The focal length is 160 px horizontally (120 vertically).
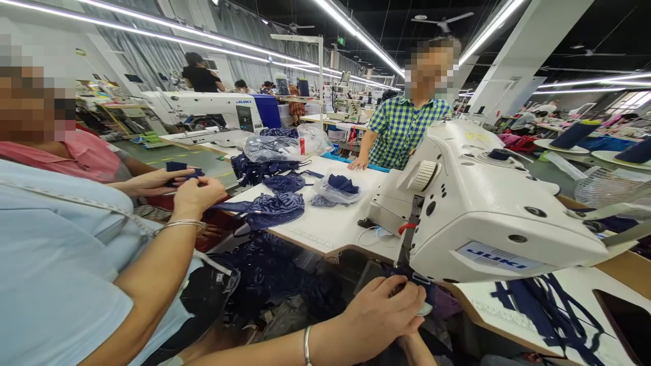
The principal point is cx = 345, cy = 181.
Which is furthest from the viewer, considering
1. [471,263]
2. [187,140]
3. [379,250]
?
[187,140]

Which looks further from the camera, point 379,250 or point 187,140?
point 187,140

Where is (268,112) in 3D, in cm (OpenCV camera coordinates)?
(-52.1, -62.3, 109.3)

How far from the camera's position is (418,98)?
0.82 meters

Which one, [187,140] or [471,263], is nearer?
[471,263]

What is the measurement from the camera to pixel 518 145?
4.89 meters

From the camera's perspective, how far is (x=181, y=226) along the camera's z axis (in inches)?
10.56

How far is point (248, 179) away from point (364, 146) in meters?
0.65

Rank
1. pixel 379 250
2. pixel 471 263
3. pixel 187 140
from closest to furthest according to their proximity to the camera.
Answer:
pixel 471 263 < pixel 379 250 < pixel 187 140

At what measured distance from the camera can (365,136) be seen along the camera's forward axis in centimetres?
95.2

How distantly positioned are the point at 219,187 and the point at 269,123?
38.86 inches

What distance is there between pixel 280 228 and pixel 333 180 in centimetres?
29.5

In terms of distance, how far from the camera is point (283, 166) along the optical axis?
2.453 feet

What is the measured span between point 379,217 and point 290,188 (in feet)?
1.21

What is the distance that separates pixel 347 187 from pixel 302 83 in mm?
798

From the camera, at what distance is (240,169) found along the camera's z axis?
0.80 meters

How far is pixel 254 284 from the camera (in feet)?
1.84

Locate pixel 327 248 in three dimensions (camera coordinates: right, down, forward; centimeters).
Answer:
(-4.6, 24.3, 43.9)

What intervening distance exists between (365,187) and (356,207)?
12.2 centimetres

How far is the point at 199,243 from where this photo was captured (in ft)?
2.26

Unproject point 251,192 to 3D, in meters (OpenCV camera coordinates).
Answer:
(-0.356, 0.054, 0.612)

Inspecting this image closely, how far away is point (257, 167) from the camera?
2.465ft
